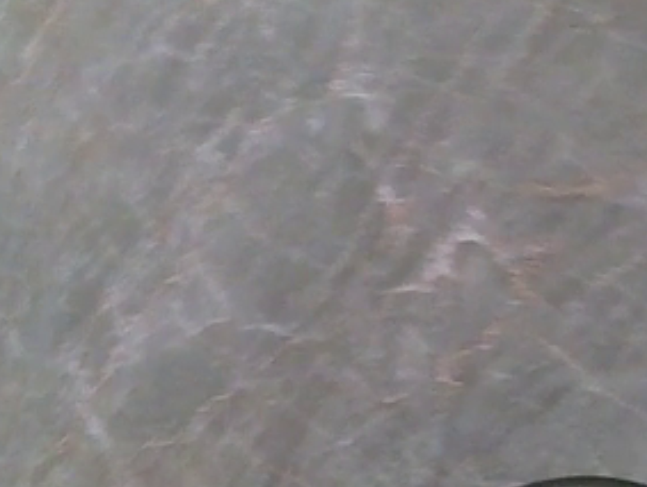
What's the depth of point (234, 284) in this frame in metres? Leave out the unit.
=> 0.294
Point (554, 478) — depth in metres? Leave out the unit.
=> 0.209
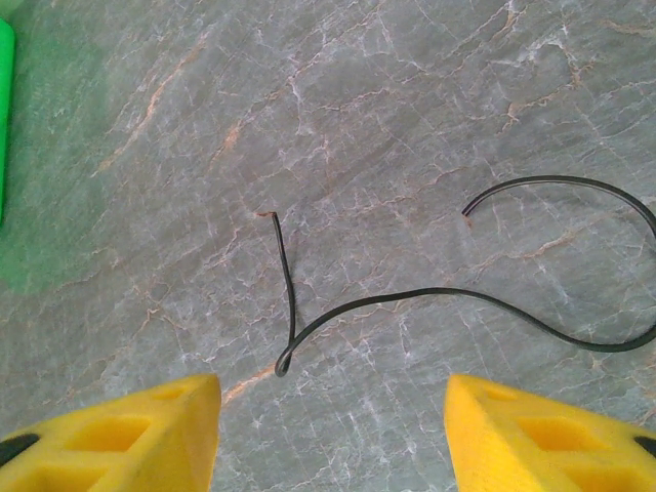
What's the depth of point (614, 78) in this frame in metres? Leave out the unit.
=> 0.179
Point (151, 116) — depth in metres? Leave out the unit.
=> 0.354
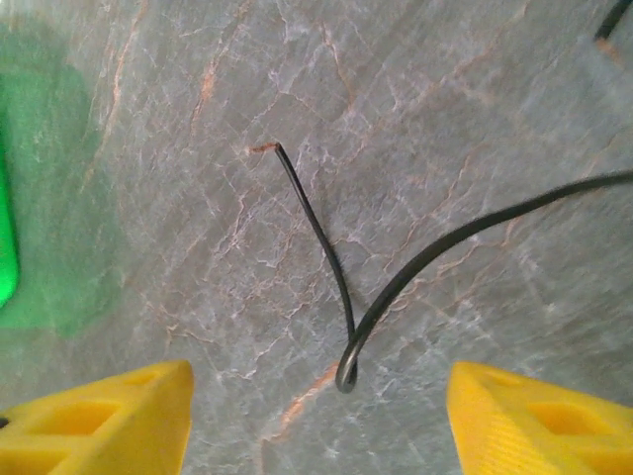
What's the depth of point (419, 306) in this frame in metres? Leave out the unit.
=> 0.142
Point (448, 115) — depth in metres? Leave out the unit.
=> 0.135
